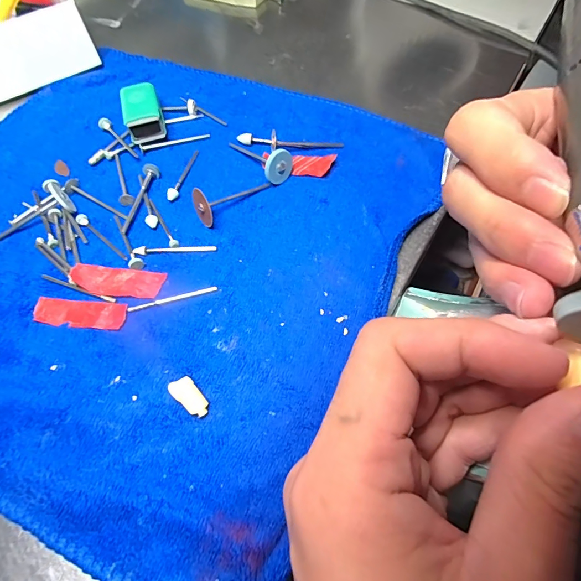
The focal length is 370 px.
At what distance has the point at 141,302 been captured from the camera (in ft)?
0.600

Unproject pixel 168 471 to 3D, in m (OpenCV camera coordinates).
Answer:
(-0.049, 0.072, 0.149)

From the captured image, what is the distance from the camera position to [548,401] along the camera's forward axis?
0.301 ft

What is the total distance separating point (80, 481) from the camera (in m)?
0.144

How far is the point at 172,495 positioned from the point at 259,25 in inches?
13.34

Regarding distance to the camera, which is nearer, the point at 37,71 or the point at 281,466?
the point at 281,466

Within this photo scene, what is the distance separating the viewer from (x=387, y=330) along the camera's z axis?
96 millimetres

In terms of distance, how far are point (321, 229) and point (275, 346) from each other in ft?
0.235

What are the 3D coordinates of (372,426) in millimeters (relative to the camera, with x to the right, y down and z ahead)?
(19, 32, 87)

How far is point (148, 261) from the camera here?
0.642 ft

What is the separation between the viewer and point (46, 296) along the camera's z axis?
7.32 inches

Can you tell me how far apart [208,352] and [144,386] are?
0.101 ft

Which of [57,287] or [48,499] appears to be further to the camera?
[57,287]

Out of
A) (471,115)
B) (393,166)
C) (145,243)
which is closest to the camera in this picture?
(471,115)

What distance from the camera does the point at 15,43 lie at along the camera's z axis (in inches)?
9.82

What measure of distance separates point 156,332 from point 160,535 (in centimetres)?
8.2

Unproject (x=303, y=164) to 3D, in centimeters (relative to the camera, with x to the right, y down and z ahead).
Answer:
(0.8, -7.7, 22.7)

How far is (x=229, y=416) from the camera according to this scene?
6.27 inches

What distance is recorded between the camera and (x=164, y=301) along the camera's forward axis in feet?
0.601

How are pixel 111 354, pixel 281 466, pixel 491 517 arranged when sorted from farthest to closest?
pixel 111 354, pixel 281 466, pixel 491 517

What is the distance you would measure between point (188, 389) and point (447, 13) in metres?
0.363

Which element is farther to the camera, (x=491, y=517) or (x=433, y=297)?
(x=433, y=297)

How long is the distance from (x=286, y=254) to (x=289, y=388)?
70mm
